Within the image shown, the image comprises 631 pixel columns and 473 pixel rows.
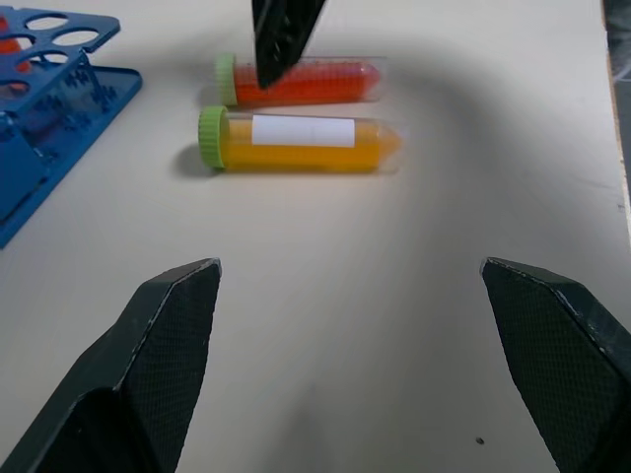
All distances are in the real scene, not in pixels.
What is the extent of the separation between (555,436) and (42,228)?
231mm

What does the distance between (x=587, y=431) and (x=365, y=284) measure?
0.115 meters

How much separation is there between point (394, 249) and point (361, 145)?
0.063 meters

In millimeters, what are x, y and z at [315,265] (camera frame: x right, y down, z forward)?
(0, 13, 183)

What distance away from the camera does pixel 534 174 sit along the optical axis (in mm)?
225

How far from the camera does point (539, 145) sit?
0.799 feet

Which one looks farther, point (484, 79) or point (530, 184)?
point (484, 79)

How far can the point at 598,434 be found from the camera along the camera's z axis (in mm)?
61

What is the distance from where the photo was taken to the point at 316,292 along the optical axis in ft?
0.569

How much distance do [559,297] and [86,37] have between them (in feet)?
1.144

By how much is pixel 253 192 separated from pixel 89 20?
17.4cm

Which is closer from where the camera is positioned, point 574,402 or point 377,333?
point 574,402

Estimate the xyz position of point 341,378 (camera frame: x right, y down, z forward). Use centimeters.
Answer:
(1.0, 5.3, 14.7)

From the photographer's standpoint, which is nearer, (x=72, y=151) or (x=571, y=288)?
(x=571, y=288)

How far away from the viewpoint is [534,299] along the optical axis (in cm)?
7.8

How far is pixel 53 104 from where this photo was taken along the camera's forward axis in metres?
0.249

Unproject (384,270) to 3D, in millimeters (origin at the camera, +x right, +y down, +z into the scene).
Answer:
(31, 15, 181)

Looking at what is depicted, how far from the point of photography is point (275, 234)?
0.646ft

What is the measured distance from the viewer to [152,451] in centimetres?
6.2

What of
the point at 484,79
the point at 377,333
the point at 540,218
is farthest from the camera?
the point at 484,79

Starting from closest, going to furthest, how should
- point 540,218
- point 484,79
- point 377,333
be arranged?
point 377,333 → point 540,218 → point 484,79

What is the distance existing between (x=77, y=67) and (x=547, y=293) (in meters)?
0.274

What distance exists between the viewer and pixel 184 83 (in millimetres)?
293
